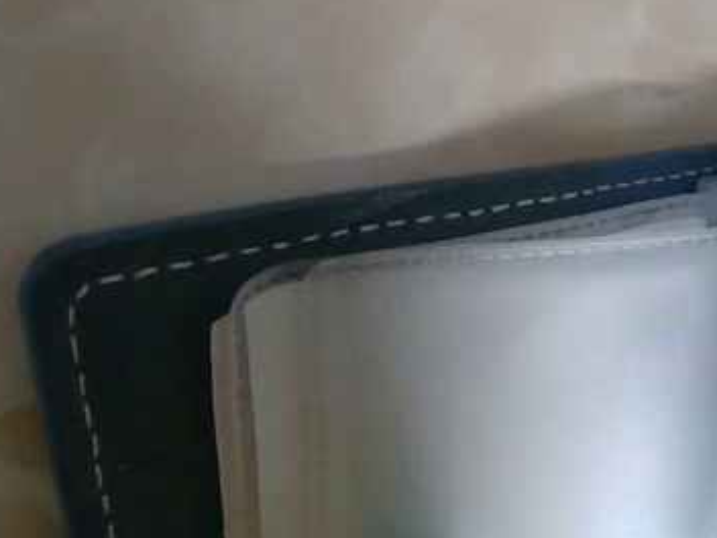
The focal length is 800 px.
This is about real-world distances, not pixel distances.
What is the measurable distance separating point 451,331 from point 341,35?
0.097 feet

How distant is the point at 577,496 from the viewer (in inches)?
3.74

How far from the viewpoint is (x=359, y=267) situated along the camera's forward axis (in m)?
0.073

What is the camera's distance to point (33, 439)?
2.76 inches

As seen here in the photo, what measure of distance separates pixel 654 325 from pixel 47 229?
0.064 meters

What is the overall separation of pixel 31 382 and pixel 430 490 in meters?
0.041

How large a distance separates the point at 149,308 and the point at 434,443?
33mm

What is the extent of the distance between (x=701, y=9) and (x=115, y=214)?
7.0 centimetres

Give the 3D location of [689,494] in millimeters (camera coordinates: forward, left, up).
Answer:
(104, -45, -30)

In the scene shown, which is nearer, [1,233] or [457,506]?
[1,233]

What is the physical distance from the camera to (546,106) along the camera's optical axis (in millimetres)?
86

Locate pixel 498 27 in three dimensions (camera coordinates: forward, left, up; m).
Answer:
(0.080, -0.014, 0.024)

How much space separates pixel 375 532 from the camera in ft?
0.275

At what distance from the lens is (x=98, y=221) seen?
0.067 meters

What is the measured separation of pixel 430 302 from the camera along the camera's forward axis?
0.254 ft

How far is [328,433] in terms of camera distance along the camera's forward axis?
7.7cm

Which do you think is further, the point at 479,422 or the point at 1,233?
the point at 479,422

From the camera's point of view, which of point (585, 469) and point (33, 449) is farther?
point (585, 469)

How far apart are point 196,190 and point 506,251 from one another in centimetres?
3.0

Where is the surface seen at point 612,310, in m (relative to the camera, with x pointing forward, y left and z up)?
(0.087, -0.028, -0.005)

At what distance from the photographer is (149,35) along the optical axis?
2.54 inches
